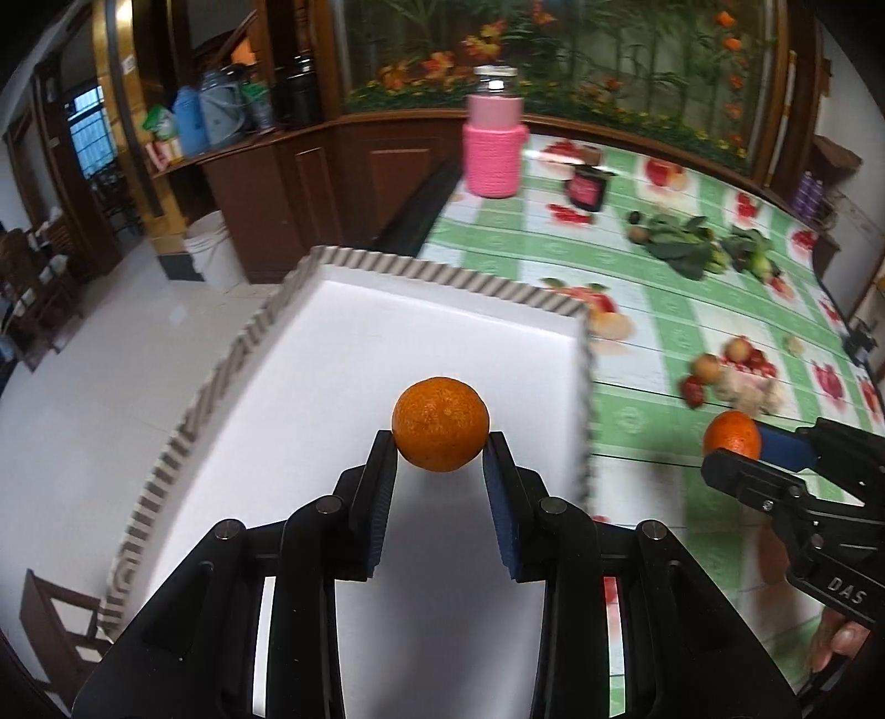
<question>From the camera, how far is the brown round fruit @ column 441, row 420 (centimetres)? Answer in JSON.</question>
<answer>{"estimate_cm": 10.5}</answer>
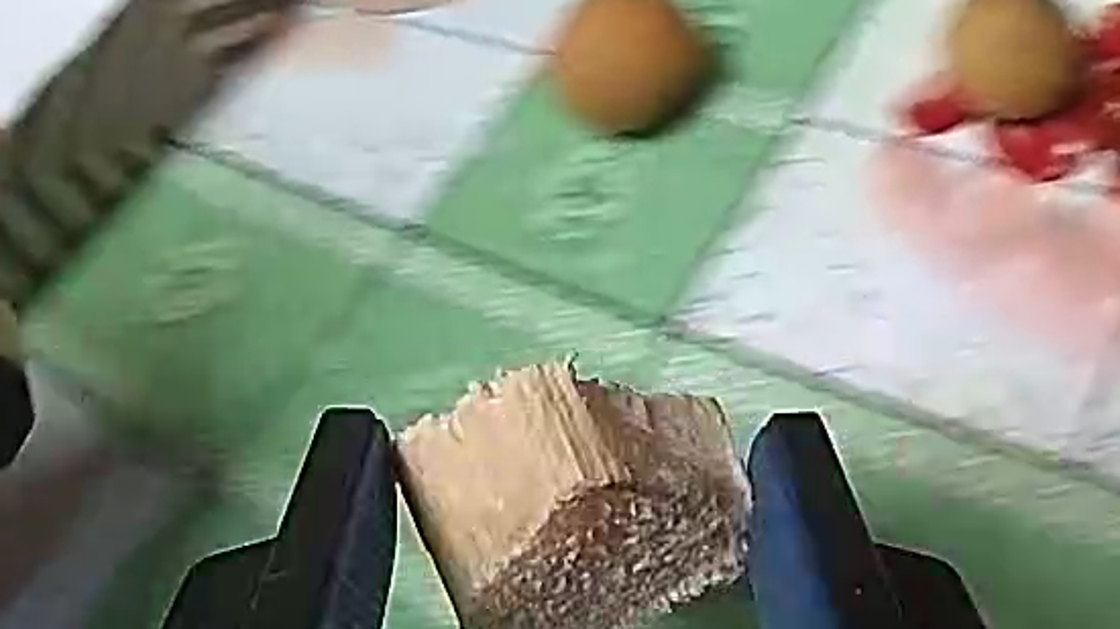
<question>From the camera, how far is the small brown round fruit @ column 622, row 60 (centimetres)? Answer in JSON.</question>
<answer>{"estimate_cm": 21.6}</answer>
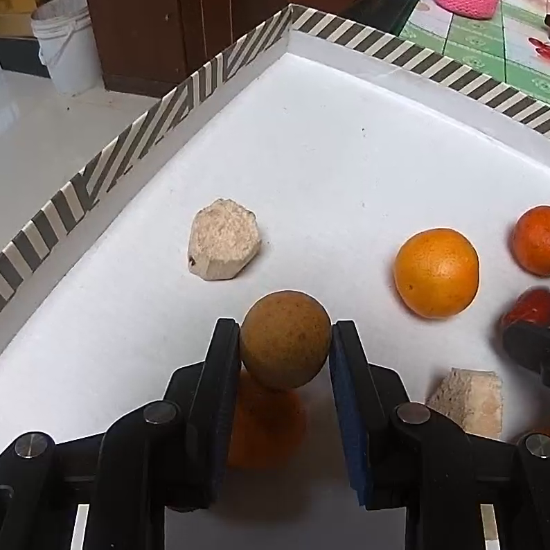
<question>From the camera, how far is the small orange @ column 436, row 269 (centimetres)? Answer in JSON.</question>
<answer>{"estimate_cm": 14.3}</answer>
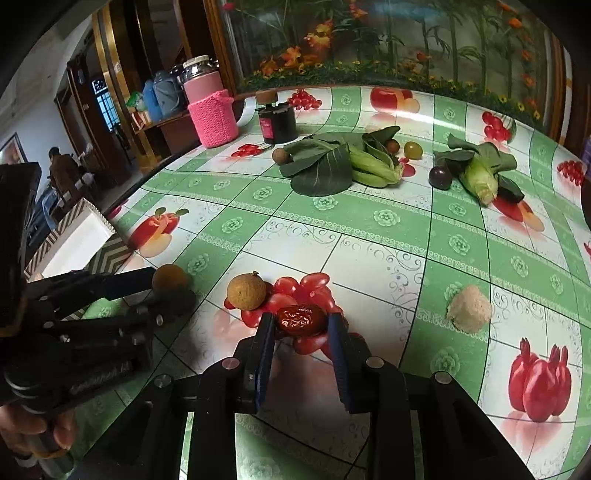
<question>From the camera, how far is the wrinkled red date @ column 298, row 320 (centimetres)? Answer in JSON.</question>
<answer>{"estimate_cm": 11.7}</answer>
